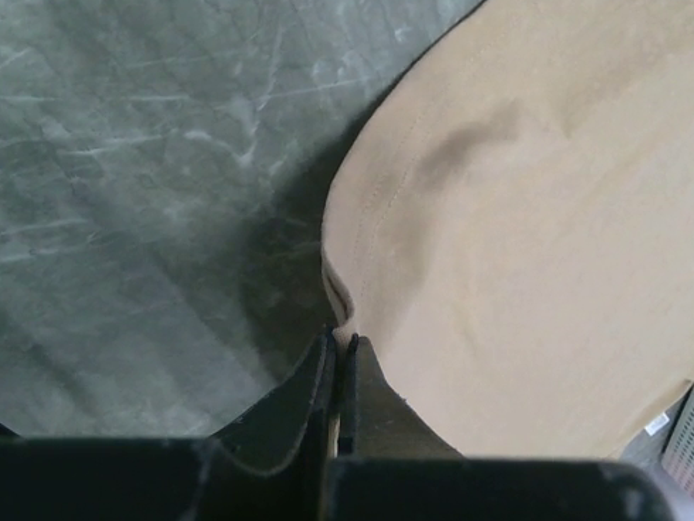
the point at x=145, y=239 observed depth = 7.3 inches
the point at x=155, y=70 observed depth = 6.3 inches
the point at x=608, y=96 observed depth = 10.8 inches
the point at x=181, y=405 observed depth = 9.2 inches
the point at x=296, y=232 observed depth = 8.6 inches
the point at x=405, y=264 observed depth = 9.9 inches
